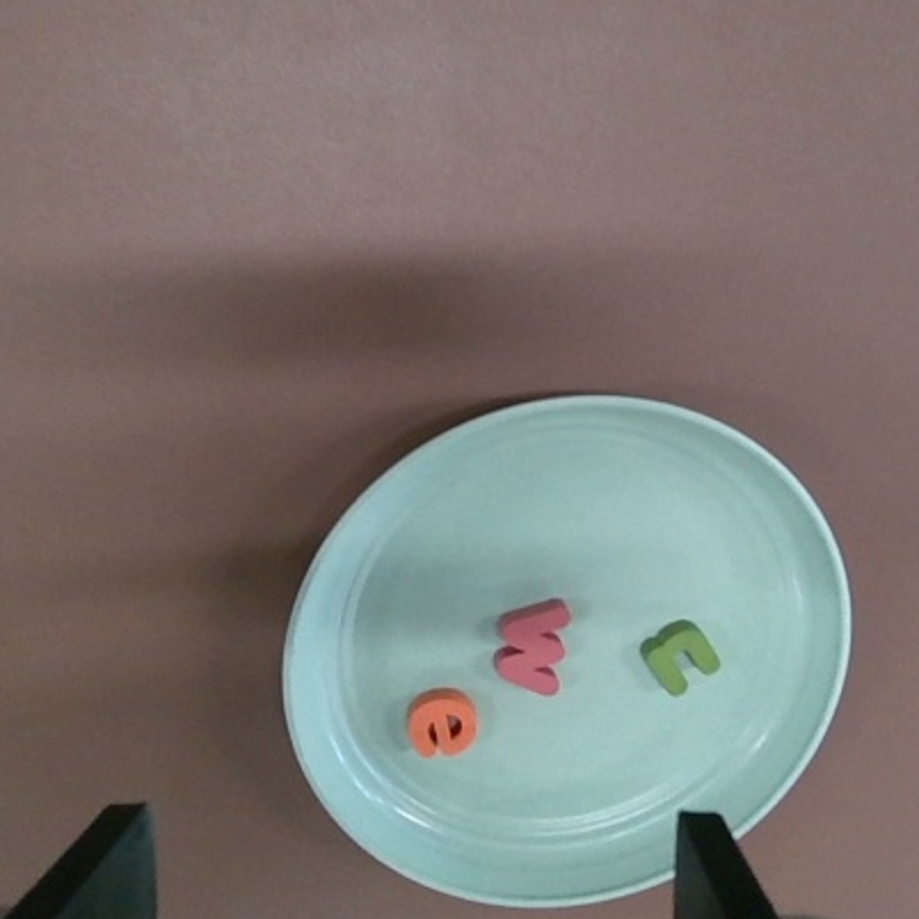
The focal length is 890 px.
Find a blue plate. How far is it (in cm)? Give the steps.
Location: (641, 513)
Edges: (320, 800), (809, 499)
Size in the image = √((809 - 320)² + (800 - 499)²) = 574 px
Real size ≈ 19.7 cm
Distance = focal length × real size / size in the image = 890 × 19.7 / 574 = 30.5 cm
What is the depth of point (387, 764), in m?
0.327
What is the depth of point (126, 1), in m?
0.249
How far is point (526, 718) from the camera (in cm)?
33.3
